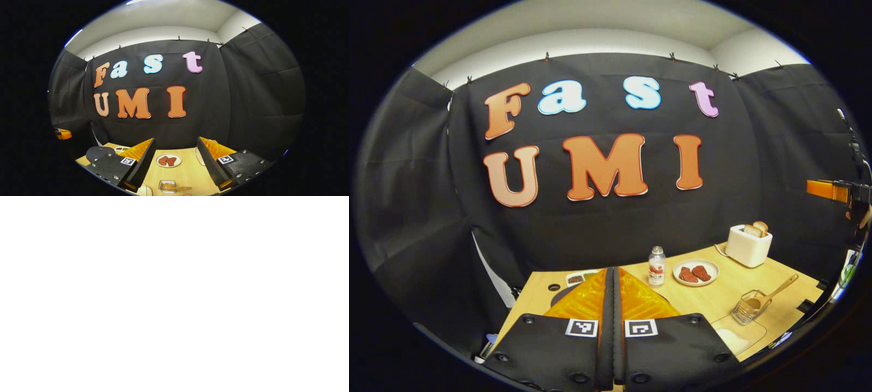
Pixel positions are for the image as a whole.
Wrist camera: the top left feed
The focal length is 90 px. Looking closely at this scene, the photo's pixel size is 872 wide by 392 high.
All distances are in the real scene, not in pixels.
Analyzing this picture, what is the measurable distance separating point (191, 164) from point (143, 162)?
23.55 inches

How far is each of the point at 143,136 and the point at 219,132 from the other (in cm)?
75.9

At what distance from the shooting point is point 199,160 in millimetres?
459

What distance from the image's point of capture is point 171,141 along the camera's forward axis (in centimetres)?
74.1

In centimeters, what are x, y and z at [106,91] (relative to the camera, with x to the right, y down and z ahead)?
(-73.3, -10.3, 71.3)

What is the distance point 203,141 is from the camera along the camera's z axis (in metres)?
0.126

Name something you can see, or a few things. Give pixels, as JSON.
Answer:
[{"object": "holder", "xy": [167, 186]}]

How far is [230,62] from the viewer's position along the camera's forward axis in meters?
0.720

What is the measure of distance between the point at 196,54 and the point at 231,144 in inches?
44.00

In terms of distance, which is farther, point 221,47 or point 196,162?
point 221,47

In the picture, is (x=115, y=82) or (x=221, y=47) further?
(x=221, y=47)

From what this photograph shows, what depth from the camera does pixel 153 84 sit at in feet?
2.399

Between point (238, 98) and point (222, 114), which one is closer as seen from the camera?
point (238, 98)

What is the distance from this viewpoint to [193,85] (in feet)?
2.493

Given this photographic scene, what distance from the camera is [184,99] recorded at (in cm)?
75.3

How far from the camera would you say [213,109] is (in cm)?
76.0

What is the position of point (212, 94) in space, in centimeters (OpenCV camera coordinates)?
(34.9, -5.3, 76.3)

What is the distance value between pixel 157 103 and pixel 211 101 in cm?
48.8
